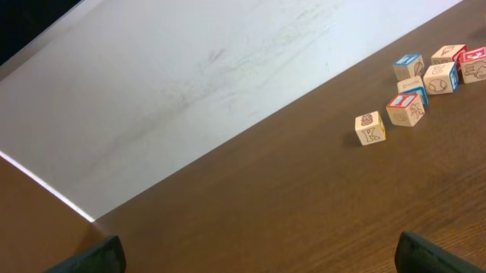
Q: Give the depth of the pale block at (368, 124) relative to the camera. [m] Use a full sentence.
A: The z-distance from the camera to the pale block at (368, 124) is 0.356 meters.
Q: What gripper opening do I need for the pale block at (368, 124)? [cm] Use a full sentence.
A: Measured across, the pale block at (368, 124) comes to 3.3 centimeters.
